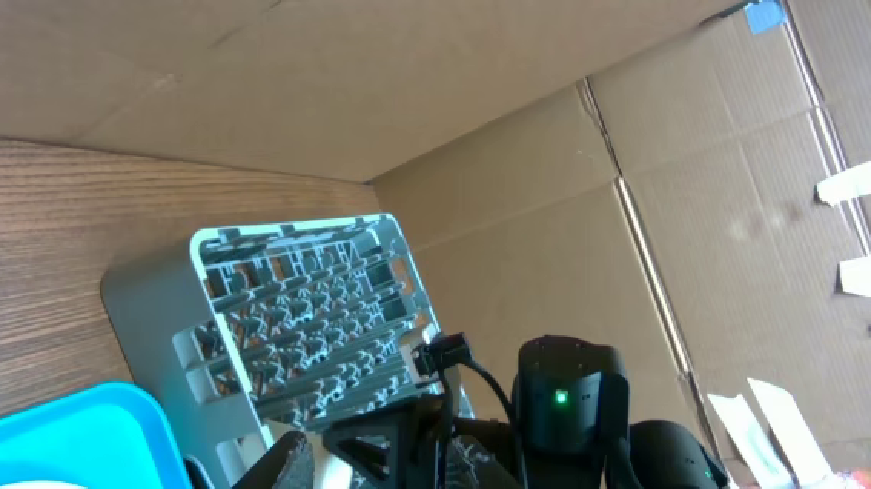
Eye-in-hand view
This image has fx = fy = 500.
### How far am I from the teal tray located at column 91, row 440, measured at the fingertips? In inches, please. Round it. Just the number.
14

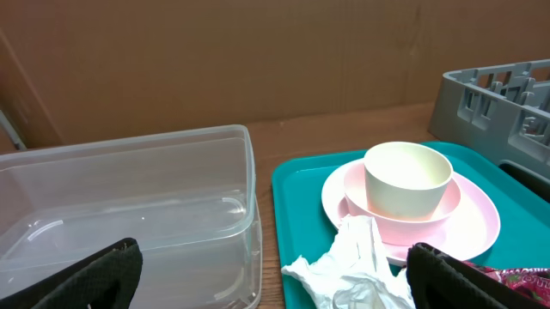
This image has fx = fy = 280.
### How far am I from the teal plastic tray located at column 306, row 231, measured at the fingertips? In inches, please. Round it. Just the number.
9

